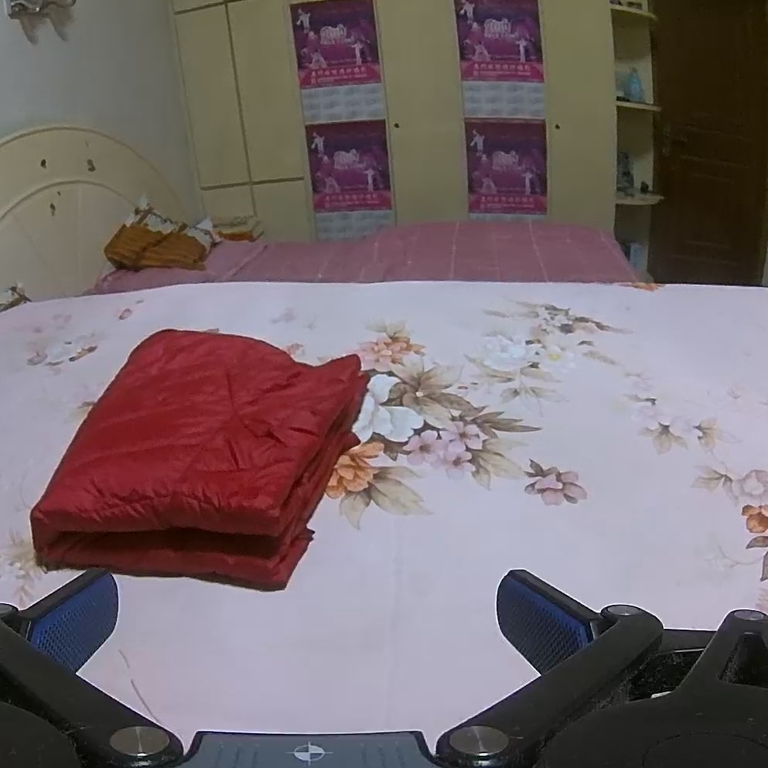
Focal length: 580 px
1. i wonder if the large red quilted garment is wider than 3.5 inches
yes
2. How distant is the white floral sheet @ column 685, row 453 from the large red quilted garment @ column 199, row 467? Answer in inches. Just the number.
16
